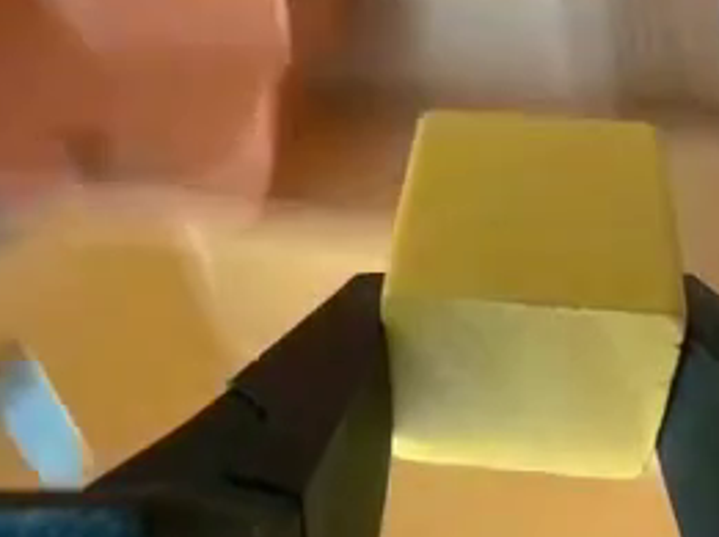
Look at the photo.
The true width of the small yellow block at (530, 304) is 3 cm.
